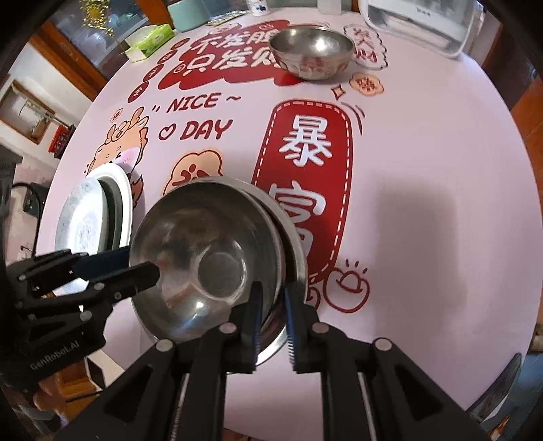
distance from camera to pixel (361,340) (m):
0.158
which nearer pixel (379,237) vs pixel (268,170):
pixel (379,237)
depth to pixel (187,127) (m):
0.237
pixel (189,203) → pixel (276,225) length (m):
0.068
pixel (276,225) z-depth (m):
0.133
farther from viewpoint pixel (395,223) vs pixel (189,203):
pixel (395,223)
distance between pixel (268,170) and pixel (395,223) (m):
0.136
